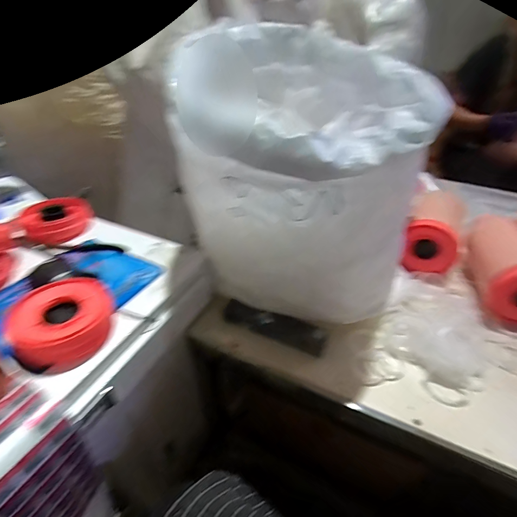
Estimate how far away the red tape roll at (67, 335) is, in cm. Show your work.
Opposite edges: (4, 324), (112, 324)
Physical size: about 15.3 cm
Size in the image = 112 - 4 = 108 px
Focal length: about 330 px
Depth = focal length * physical size / size in the image = 330 * 15.3 / 108 = 46.8 cm
